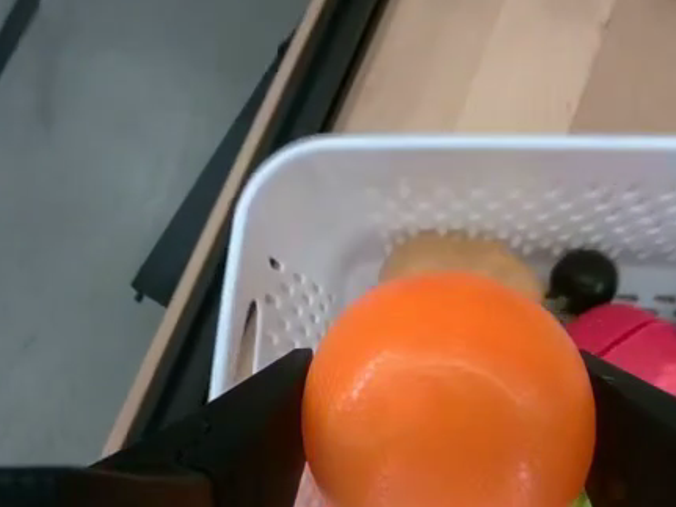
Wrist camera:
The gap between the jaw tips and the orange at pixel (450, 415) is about 0.034 meters.
